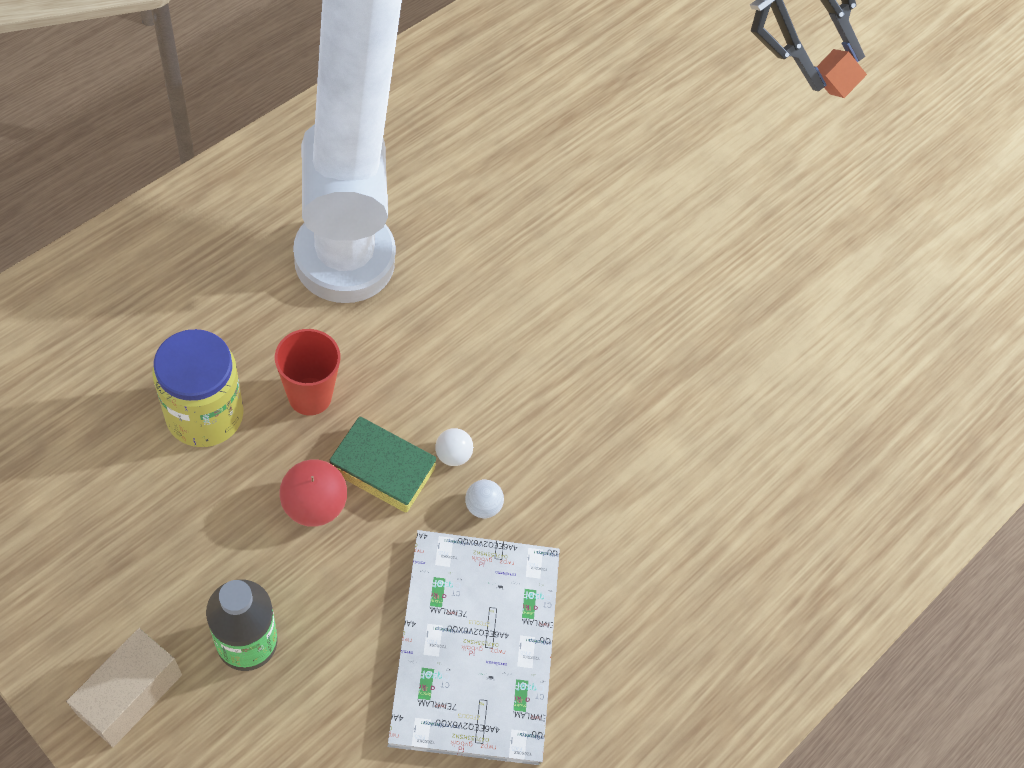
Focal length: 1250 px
**Tell me the distance from the camera to the ball at (x=454, y=447). Use a full sentence.**
The ball at (x=454, y=447) has a depth from the camera of 1.39m.

**How far does the camera sit from the jar at (x=198, y=387)? Use a full sentence.**
The depth at the jar at (x=198, y=387) is 1.29m.

**camera to the point at (x=990, y=86) distance pls
Use a full sentence.**
The depth of the point at (x=990, y=86) is 1.80m.

**Tell me if the point at (x=115, y=668) is beyond 0.7m from the camera. (yes/no)**
Yes

**The sponge at (x=383, y=464) — depth? Use a full sentence.**
Seen from the camera, the sponge at (x=383, y=464) lies at a depth of 1.38m.

